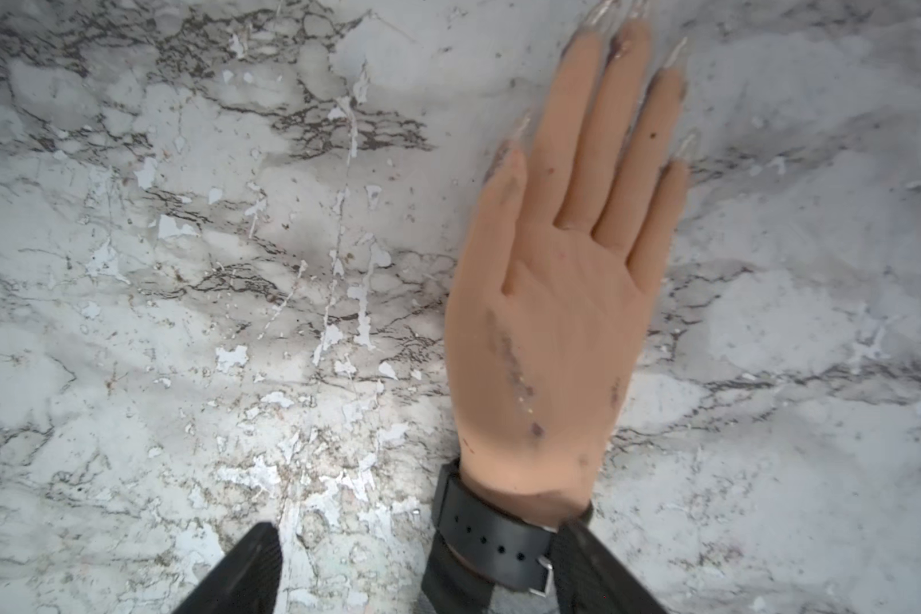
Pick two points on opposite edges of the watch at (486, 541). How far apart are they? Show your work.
Actual span ≈ 2.3 cm
Edges: (469, 566), (507, 514)
Span in pixels = √((507 - 469)² + (566 - 514)²) = 64 px
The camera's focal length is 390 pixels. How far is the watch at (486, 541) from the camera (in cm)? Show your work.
Depth = focal length × actual span / span in pixels = 390 × 2.3 / 64 = 14.0 cm
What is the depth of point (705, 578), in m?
0.19
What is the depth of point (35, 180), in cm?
17.4
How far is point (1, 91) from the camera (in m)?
0.17
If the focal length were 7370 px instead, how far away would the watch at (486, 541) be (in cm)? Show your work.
Depth = focal length × actual span / span in pixels = 7370 × 2.3 / 64 = 264.9 cm
